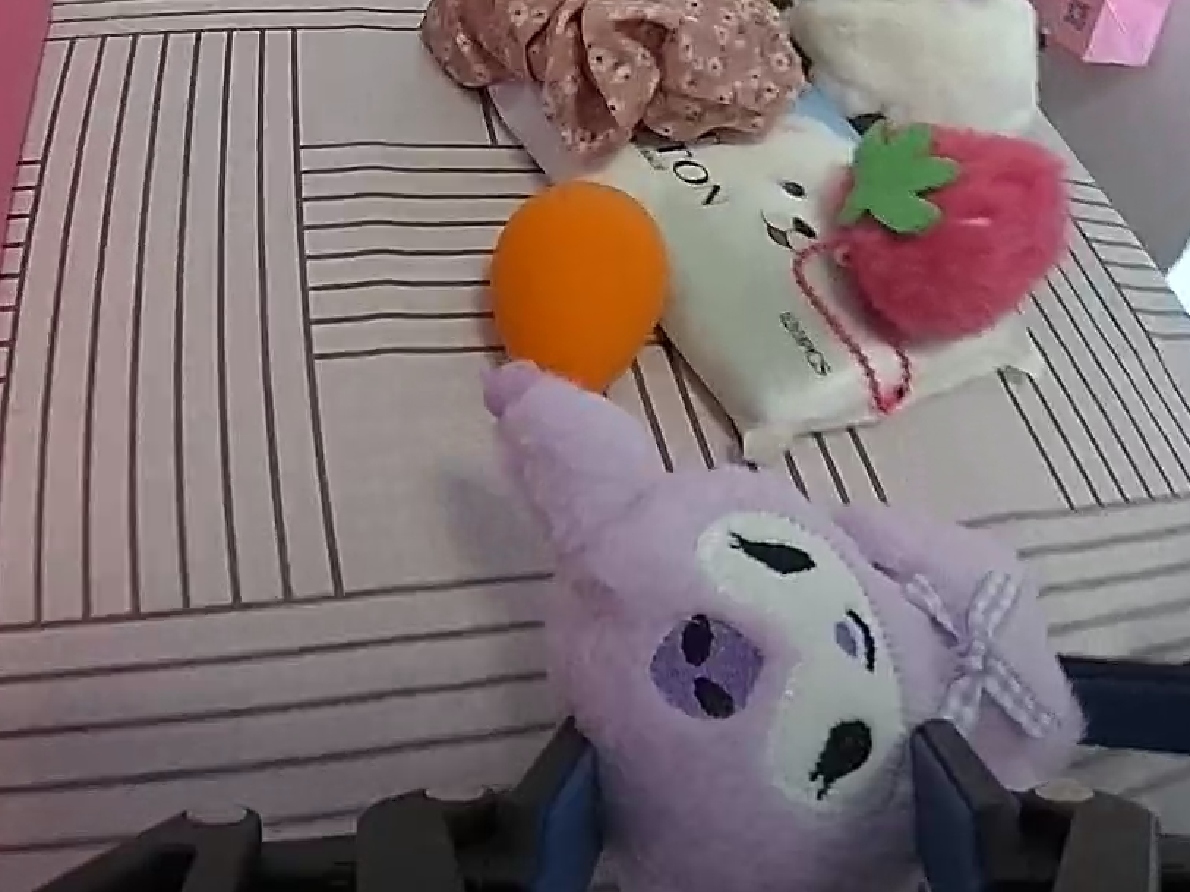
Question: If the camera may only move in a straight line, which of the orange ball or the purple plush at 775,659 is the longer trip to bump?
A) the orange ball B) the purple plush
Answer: A

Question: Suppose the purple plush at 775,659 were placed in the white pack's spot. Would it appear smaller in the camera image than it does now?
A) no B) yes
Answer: B

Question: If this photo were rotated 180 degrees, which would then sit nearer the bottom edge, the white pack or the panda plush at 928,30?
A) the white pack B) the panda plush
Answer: B

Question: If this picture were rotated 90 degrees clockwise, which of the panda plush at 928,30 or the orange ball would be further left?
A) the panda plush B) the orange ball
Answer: B

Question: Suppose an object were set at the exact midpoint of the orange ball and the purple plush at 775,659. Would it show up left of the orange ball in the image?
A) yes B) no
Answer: B

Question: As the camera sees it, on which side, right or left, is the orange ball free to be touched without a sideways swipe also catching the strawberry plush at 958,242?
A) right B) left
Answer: B

